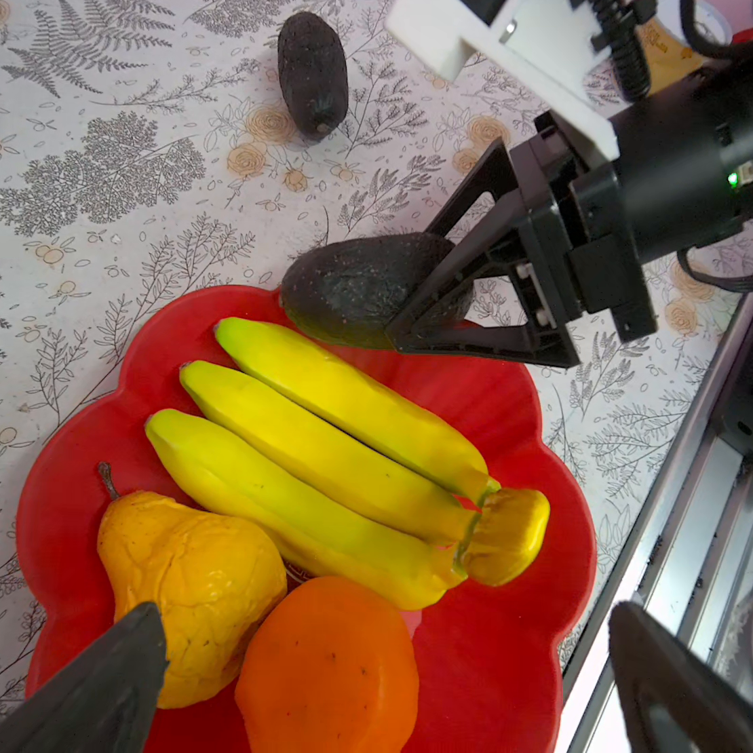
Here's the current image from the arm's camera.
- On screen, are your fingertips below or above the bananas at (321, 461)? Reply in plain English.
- The fingertips appear below the bananas at (321, 461) in the image.
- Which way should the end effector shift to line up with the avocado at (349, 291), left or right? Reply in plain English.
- The avocado at (349, 291) is positioned to the gripper's left.
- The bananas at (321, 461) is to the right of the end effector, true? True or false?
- false
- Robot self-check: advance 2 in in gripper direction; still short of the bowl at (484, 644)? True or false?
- true
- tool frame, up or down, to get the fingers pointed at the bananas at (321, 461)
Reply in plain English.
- In the gripper frame, the vertical direction toward the bananas at (321, 461) is down.
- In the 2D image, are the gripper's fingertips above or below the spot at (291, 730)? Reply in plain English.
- In the 2D image, the gripper's fingertips are above the spot at (291, 730).
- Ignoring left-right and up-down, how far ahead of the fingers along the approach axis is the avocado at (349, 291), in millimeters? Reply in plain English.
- The fingertips would draw even with the avocado at (349, 291) after a forward move of 136 mm.
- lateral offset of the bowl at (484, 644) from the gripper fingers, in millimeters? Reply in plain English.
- The left/right displacement of the bowl at (484, 644) relative to the tool tip is 41 mm to the right.
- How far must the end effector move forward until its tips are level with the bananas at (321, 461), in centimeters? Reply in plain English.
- The approach-axis offset between the TCP and the bananas at (321, 461) is 11.3 cm.
